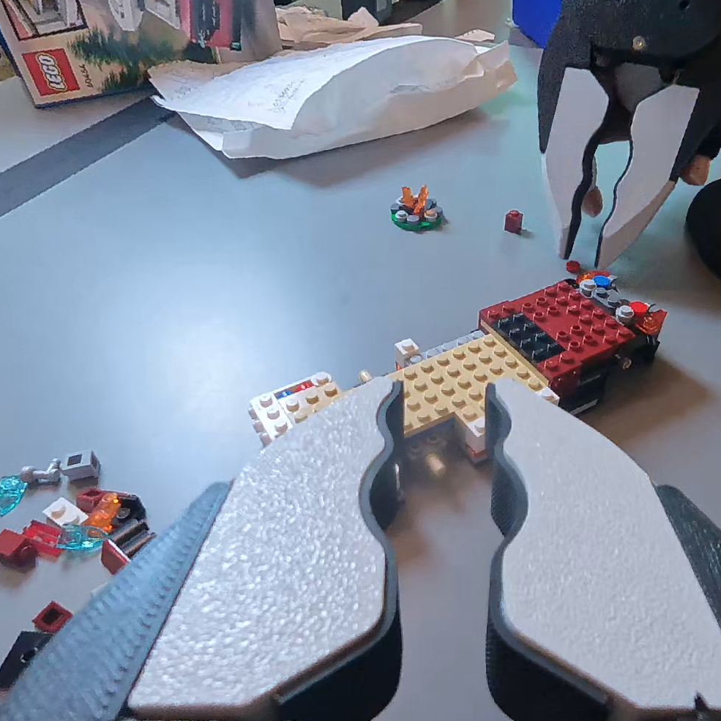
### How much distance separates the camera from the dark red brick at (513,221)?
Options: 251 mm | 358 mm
358 mm

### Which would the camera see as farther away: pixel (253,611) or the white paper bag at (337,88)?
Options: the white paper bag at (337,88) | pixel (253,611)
the white paper bag at (337,88)

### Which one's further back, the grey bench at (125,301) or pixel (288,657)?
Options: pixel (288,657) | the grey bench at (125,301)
the grey bench at (125,301)

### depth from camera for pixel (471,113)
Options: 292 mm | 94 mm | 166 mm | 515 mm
515 mm

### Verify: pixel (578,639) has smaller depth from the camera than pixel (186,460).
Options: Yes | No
Yes

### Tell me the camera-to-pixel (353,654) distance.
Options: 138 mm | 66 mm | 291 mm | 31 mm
66 mm

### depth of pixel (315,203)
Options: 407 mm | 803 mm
407 mm

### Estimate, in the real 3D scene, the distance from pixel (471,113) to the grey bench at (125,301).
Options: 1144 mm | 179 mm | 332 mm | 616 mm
332 mm

